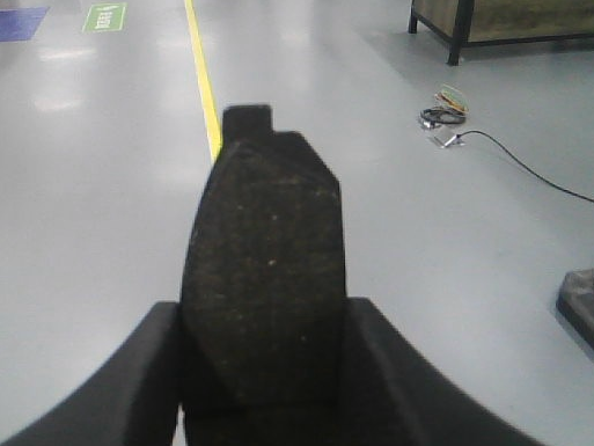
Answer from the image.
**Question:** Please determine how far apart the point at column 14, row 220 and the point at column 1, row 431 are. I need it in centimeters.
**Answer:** 85 centimeters

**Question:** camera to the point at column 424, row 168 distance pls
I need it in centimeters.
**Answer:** 217 centimeters

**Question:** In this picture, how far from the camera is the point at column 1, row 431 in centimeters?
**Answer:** 124 centimeters

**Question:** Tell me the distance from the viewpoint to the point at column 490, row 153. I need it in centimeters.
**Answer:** 226 centimeters

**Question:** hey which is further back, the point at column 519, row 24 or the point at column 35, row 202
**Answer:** The point at column 519, row 24

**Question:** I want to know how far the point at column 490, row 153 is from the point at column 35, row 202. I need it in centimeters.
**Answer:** 171 centimeters

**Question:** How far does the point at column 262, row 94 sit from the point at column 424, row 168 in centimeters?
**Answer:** 98 centimeters

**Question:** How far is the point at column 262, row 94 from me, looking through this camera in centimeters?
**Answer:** 277 centimeters

